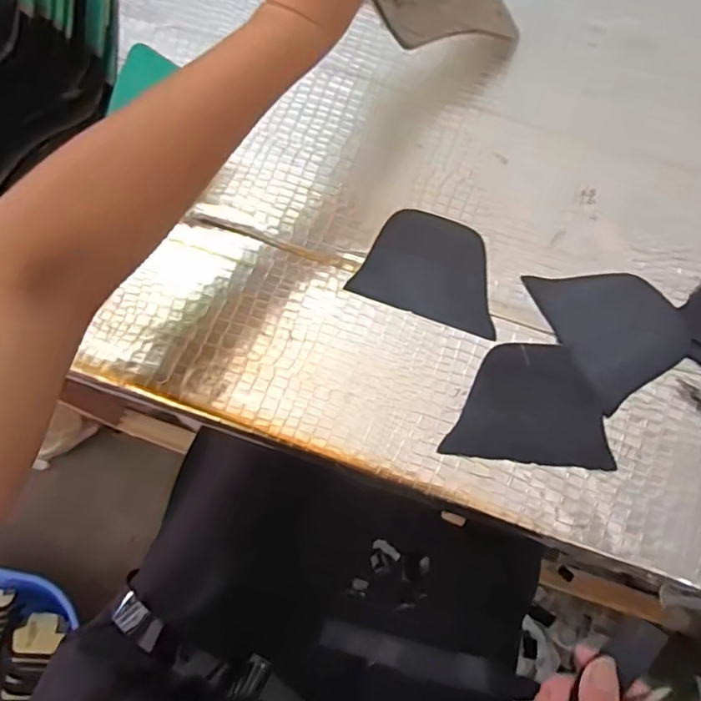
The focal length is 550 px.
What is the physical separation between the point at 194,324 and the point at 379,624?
1.052ft

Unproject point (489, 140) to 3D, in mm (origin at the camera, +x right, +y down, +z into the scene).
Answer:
(119, -179, 473)

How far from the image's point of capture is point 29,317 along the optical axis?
0.292 metres

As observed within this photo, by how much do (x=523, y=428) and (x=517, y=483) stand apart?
0.129ft

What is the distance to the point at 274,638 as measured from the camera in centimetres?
49.8

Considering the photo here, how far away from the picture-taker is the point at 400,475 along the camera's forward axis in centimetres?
38.9

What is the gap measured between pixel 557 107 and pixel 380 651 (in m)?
0.505

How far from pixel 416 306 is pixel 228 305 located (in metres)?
0.146

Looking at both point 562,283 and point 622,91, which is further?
point 622,91

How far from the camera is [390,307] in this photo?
0.430 meters

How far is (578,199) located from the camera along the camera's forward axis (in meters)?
0.454

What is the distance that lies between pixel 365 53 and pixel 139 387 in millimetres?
356

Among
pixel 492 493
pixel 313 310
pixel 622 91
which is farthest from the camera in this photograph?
pixel 622 91

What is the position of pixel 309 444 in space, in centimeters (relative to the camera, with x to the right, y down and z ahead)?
(-3.0, 6.7, 39.8)

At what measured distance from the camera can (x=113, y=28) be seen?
0.449 metres

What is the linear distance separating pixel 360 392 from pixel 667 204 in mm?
293

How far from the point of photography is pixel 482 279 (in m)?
0.435

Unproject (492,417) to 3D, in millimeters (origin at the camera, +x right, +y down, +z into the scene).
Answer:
(103, 48, 400)

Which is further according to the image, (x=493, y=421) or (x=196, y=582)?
(x=196, y=582)

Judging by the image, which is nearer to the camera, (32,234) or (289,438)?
(32,234)

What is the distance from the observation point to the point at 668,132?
18.29 inches

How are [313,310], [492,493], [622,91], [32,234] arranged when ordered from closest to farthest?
[32,234]
[492,493]
[313,310]
[622,91]

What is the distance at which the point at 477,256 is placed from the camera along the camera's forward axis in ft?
1.444
